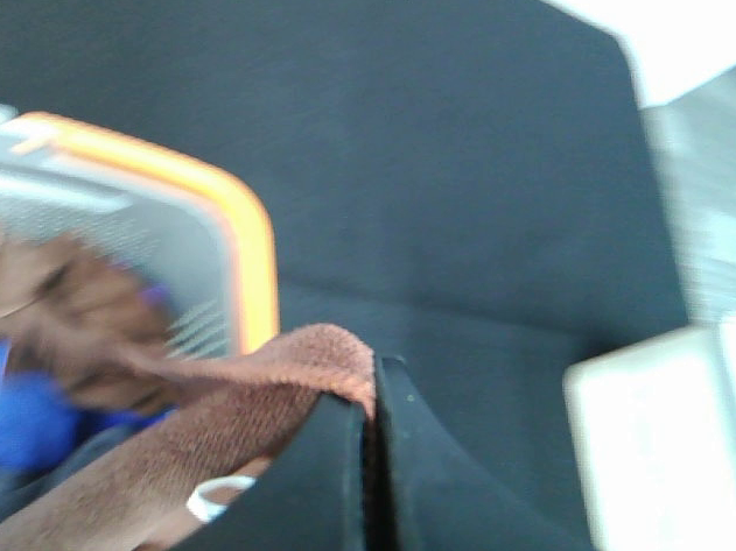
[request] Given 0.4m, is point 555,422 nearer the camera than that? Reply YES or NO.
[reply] NO
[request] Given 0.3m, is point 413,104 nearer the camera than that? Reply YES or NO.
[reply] NO
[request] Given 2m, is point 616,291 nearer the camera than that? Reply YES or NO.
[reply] YES
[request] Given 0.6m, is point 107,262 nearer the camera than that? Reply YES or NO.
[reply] YES
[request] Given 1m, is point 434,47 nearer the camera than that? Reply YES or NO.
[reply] YES
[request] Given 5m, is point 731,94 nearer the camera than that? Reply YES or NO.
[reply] YES
